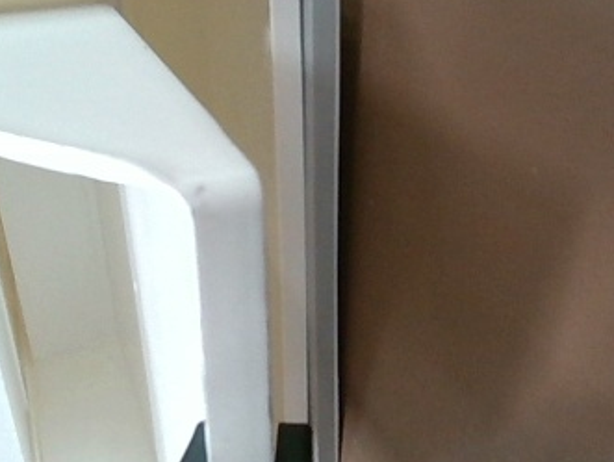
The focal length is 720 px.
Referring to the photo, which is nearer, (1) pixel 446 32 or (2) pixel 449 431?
(1) pixel 446 32

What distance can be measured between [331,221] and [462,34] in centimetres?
10.5

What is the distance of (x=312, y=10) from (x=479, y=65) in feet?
0.264

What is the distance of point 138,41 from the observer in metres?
0.199

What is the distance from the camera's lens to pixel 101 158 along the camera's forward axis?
12.3 cm

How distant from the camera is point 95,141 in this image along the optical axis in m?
0.128

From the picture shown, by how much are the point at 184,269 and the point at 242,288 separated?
0.013m

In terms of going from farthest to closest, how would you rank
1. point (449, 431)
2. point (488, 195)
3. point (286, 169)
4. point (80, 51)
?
point (286, 169), point (449, 431), point (488, 195), point (80, 51)

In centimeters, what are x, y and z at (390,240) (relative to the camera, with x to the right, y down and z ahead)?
(3.3, 0.4, 28.5)

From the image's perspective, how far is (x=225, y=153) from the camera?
125mm

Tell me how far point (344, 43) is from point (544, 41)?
0.384ft

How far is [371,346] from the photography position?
1.034 ft

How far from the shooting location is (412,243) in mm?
271

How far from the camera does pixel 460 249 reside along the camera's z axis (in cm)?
24.3

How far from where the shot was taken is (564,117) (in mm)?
191

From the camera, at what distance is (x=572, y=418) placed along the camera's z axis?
0.206 meters

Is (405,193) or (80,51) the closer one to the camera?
(80,51)

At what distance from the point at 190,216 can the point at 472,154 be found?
0.135m

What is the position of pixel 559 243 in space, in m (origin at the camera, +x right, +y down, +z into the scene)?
(0.070, 0.004, 0.200)

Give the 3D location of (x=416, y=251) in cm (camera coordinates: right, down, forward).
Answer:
(4.1, 0.8, 26.9)

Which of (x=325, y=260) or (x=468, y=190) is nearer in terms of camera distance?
(x=468, y=190)

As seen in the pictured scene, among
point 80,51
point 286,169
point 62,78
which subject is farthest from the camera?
point 286,169

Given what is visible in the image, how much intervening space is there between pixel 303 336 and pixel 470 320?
9.3 cm
